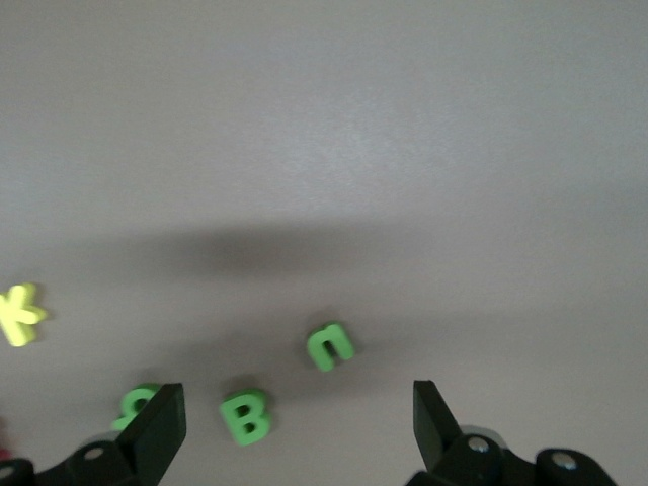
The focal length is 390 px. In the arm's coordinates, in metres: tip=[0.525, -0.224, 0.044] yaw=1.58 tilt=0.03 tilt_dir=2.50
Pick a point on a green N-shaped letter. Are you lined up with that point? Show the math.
Green N-shaped letter: at (331, 334)
Spot straight below the gripper: (304, 347)
Offset right in the picture ≈ 0.015 m
Offset up in the picture ≈ 0.009 m
Picture right, in the arm's axes = (cos(yaw), sin(yaw)) = (cos(1.58), sin(1.58)) = (-0.009, 1.000)
Picture up, in the arm's axes = (-sin(yaw), cos(yaw)) = (-1.000, -0.009)
Move = offset right × picture right + offset up × picture up = 0.015 × (-0.009, 1.000) + 0.009 × (-1.000, -0.009) = (-0.009, 0.015) m
Target = tip + move = (0.525, -0.224) + (-0.009, 0.015) = (0.516, -0.209) m
Distance to move = √((-0.009)² + 0.015²) = 0.017 m
Lined up (within 0.02 m)? 0.017 < 0.02, so yes
